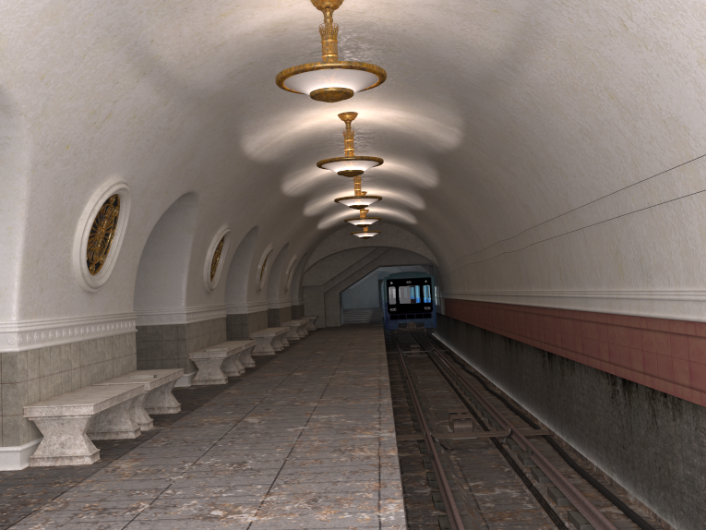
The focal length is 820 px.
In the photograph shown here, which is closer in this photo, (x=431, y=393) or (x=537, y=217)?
(x=537, y=217)

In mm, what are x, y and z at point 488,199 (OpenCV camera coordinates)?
(2381, -1144, 14361)

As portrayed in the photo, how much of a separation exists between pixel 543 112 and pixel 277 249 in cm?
1426

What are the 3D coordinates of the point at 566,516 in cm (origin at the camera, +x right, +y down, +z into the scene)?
(215, 253, 838)

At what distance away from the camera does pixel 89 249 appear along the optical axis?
8963 millimetres

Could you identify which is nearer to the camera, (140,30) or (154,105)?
(140,30)

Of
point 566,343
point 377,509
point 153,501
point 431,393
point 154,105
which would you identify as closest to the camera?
point 377,509

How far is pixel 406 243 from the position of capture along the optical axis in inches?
1234

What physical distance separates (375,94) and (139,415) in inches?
206

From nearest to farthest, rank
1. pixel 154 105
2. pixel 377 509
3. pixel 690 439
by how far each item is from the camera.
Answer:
pixel 377 509 → pixel 690 439 → pixel 154 105

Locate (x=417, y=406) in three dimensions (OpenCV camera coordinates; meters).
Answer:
(1.19, 2.60, 15.18)

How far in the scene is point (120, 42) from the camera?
651 centimetres

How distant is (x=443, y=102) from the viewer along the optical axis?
10.6 metres

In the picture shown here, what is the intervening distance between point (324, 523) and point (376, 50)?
5703 mm

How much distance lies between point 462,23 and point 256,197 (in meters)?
8.39

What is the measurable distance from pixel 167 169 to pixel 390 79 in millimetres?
2967

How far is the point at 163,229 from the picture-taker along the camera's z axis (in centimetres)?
1254

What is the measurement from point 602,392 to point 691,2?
615 cm

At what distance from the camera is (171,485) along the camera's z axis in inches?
236

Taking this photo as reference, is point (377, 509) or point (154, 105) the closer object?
point (377, 509)

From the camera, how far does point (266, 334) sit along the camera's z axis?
18905mm

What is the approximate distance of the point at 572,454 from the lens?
11348 millimetres

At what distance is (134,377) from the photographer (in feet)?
29.7
